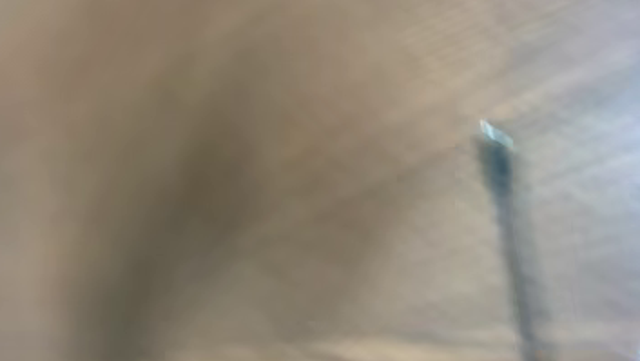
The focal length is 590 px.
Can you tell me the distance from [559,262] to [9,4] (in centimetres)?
58.6

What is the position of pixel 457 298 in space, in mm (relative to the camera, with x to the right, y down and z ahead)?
(65, 56, 287)

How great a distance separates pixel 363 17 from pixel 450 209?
119mm

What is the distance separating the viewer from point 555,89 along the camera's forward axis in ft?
0.87

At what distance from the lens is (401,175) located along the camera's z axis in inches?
12.19

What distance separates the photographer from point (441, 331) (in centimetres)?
29.1

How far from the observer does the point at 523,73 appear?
0.902 feet

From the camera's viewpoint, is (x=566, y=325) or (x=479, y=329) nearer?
(x=566, y=325)

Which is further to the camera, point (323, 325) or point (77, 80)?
point (77, 80)

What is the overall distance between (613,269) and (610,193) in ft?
0.10

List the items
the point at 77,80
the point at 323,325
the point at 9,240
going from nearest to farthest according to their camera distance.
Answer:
the point at 323,325
the point at 77,80
the point at 9,240

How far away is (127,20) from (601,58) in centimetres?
36.1

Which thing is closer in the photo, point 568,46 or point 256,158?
point 568,46

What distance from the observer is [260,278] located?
14.38 inches

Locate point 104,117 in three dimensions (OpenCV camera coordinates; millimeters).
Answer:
(-183, -54, 486)

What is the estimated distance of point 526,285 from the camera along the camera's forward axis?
268mm

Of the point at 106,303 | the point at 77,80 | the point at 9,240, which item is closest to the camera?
the point at 106,303

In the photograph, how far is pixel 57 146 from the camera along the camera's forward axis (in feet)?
1.74

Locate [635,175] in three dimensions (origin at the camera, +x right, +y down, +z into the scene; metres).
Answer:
(0.126, -0.002, 0.245)

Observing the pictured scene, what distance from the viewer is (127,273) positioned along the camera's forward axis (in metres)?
0.45

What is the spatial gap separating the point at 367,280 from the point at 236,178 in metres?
0.12

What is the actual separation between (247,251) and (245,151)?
0.211 feet

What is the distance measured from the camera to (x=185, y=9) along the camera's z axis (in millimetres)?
427
